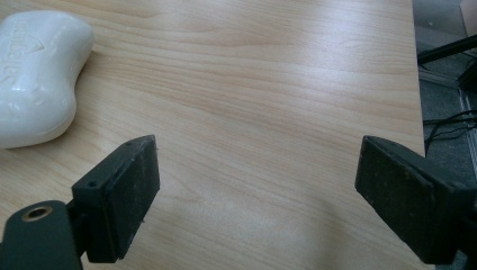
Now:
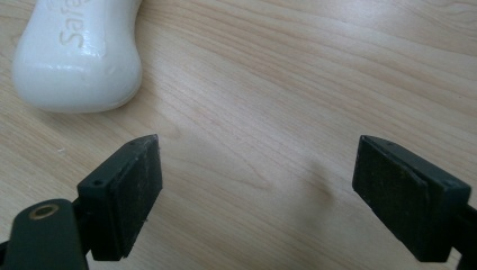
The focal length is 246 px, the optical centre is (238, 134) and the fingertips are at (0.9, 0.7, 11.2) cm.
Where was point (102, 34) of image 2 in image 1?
[35, 74]
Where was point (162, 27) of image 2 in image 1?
[104, 79]
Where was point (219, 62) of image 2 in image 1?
[154, 99]
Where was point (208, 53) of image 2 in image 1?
[144, 93]
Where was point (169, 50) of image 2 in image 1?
[108, 94]
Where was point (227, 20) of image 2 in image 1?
[162, 69]
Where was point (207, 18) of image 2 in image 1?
[144, 69]
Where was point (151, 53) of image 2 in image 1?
[91, 98]
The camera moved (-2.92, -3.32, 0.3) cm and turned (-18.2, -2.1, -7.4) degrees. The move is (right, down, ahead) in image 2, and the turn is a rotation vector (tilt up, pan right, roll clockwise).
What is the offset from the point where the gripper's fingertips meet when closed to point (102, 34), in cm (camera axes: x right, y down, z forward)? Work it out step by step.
In image 1: (35, 74)
Lens distortion: small
Corrected for the turn = (35, 74) rotated by (18.2, 2.1, 7.4) degrees = (35, -46)
Disparity in y = -46 - 34 = -80 px
Pixels from centre = -46 - 134 = -180 px
Depth = (focal length * move down - pixels from centre * move ahead) / disparity = (246 * (-3.32) - (-180) * 0.3) / (-80) = (-816.72 - (-54)) / (-80) = -762.72 / (-80) = 9.5 cm
Right of the camera = (x - centre x) * depth / focal length = (102 - 238) * 9.5 / 246 = -5.3 cm
Down from the camera = (y - centre y) * depth / focal length = (34 - 134) * 9.5 / 246 = -3.9 cm
From the fingertips = (right, down, depth) - fingertips = (-5.3, -3.9, 9.5) - (0.9, 0.7, 11.2) = (-6.2, -4.6, -1.7) cm
If I closed now, would that point be between the fingertips? no
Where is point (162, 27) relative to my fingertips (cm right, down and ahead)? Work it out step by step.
In image 1: (104, 79)
Lens distortion: small
Corrected for the turn = (104, 79) rotated by (18.2, 2.1, 7.4) degrees = (111, -30)
Disparity in y = -30 - 27 = -57 px
Pixels from centre = -30 - 134 = -164 px
Depth = (focal length * move down - pixels from centre * move ahead) / disparity = (246 * (-3.32) - (-164) * 0.3) / (-57) = (-816.72 - (-49.2)) / (-57) = -767.52 / (-57) = 13.5 cm
Right of the camera = (x - centre x) * depth / focal length = (162 - 238) * 13.5 / 246 = -4.2 cm
Down from the camera = (y - centre y) * depth / focal length = (27 - 134) * 13.5 / 246 = -5.9 cm
From the fingertips = (right, down, depth) - fingertips = (-4.2, -5.9, 13.5) - (0.9, 0.7, 11.2) = (-5.1, -6.6, 2.3) cm
If I closed now, would that point be between the fingertips? no
